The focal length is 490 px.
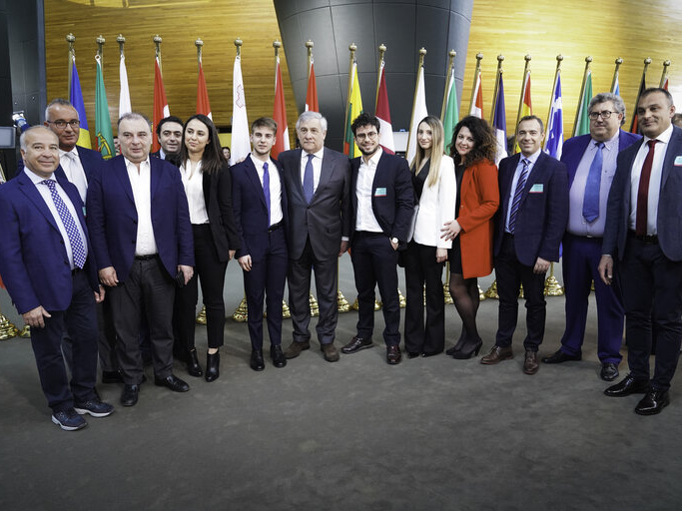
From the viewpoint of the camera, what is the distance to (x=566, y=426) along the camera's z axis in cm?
242

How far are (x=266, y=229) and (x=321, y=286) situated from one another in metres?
0.57

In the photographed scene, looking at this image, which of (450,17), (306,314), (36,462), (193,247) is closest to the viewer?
(36,462)

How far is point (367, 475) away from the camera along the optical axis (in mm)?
2018

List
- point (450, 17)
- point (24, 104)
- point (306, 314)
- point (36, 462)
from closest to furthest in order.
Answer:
point (36, 462) → point (306, 314) → point (450, 17) → point (24, 104)

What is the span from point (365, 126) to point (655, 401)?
225cm

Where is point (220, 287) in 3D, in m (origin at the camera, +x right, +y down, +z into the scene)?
(-0.76, 0.20, 3.12)

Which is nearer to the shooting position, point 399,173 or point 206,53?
point 399,173

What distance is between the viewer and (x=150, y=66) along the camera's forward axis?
1118 cm

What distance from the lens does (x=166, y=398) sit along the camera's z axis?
2.82 meters

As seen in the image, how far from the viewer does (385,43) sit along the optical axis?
6.51 metres

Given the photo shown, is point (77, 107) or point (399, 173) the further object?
point (77, 107)

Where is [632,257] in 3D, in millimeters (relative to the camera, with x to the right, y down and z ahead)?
(1559, 13, 2610)

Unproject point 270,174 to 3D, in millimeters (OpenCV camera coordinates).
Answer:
(-454, -522, 3165)

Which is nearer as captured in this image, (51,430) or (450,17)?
(51,430)

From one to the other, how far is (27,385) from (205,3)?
9.78 metres

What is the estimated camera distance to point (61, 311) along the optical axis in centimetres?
238

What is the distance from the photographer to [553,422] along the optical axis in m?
2.46

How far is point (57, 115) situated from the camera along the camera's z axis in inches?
109

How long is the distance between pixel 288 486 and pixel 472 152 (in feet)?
7.40

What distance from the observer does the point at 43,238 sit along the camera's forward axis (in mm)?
2251

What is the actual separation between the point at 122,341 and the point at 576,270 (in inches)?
109

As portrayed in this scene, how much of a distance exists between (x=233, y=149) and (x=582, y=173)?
2.79 meters
